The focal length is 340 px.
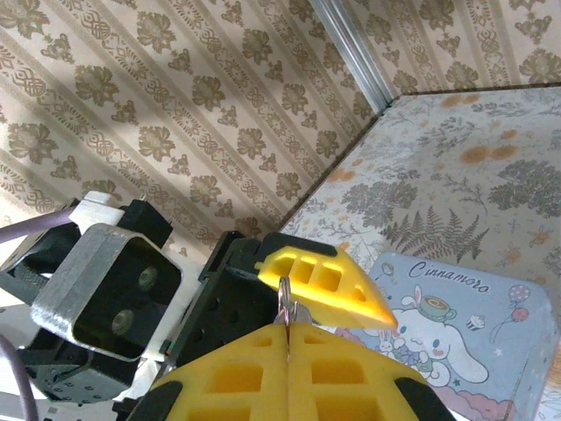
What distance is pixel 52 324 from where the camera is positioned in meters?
0.115

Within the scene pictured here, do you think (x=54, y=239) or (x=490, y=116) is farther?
(x=490, y=116)

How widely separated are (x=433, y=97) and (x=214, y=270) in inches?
26.95

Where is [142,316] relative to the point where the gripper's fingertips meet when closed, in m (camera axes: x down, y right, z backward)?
(0.008, -0.059, -0.047)

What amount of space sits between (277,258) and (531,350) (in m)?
0.237

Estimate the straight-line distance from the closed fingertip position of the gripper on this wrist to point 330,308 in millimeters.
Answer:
63

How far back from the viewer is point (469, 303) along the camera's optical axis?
1.027ft

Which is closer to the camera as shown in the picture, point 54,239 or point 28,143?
point 54,239

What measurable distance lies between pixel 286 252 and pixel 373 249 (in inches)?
15.61

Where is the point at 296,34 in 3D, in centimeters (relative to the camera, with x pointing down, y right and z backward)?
(-37.6, 2.9, -73.0)

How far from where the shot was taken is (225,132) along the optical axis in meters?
0.708

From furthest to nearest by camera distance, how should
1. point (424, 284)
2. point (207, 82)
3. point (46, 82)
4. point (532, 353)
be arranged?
1. point (207, 82)
2. point (46, 82)
3. point (424, 284)
4. point (532, 353)

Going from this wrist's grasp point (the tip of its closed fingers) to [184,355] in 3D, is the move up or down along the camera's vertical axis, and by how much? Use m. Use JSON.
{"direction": "down", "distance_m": 0.030}

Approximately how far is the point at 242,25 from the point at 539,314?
0.667m

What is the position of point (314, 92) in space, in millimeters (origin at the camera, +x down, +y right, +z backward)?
(-269, 71, -781)

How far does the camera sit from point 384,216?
0.568m

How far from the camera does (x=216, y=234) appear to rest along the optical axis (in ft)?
2.463

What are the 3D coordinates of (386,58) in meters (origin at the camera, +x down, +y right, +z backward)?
(-0.339, 0.230, -0.759)

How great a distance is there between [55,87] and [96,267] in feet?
1.908

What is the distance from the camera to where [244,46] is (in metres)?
0.685

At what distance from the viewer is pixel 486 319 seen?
295 mm

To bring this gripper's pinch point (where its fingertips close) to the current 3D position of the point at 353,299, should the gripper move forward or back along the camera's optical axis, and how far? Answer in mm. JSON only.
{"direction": "forward", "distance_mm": 48}

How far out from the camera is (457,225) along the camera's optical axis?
1.534ft

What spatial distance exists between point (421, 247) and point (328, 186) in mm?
288

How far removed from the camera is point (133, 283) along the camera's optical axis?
0.133m

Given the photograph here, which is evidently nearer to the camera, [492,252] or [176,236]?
[492,252]

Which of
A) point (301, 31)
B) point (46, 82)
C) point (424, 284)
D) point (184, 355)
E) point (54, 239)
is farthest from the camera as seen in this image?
point (301, 31)
